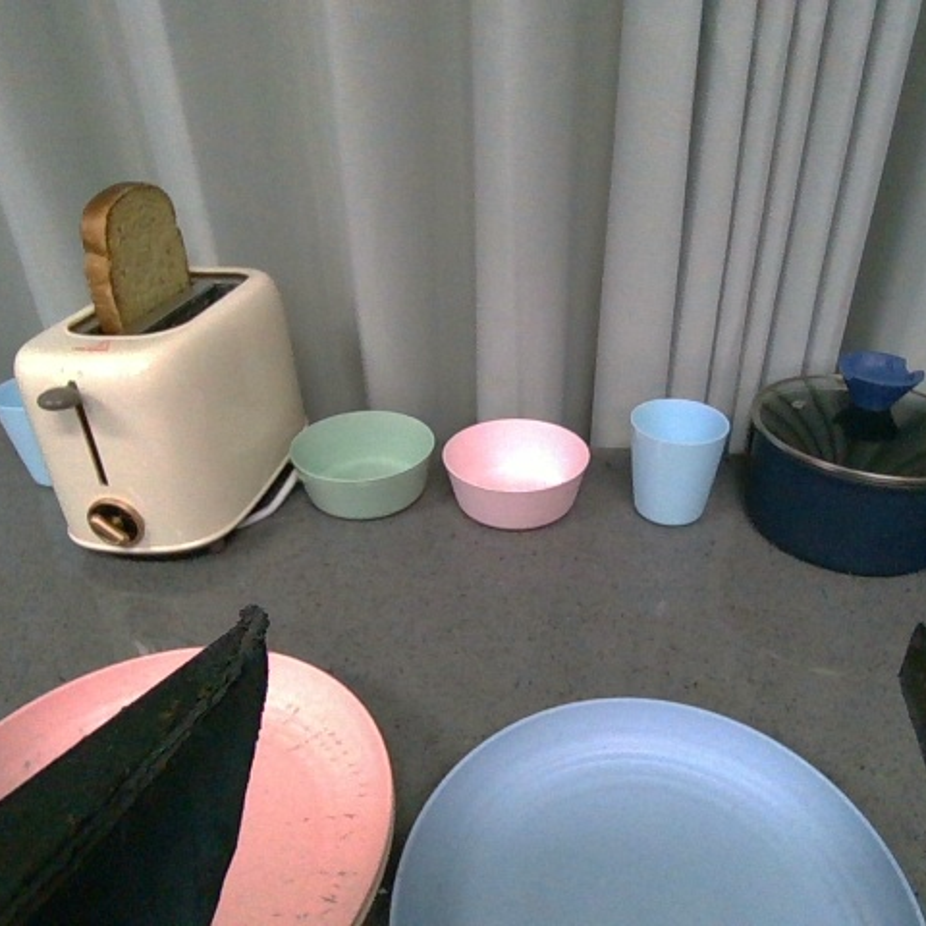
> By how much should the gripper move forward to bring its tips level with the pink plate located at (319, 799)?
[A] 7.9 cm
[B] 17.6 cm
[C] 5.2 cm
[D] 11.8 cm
[B]
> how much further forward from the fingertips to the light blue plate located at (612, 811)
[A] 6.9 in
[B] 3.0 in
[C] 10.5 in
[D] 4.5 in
[A]
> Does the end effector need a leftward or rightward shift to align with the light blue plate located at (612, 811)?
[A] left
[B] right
[B]
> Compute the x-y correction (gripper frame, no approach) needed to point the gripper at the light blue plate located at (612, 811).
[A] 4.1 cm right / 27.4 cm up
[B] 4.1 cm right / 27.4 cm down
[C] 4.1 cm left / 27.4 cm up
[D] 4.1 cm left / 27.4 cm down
[B]
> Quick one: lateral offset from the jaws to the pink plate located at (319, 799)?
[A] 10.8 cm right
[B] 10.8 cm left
[B]
